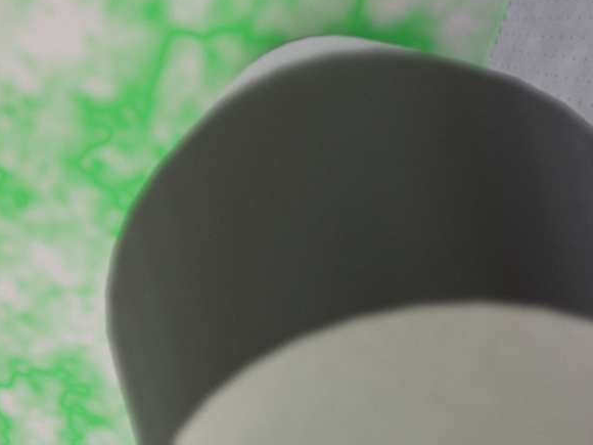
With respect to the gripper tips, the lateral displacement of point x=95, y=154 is four centimetres left.
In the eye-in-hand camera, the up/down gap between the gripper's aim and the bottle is six centimetres up.
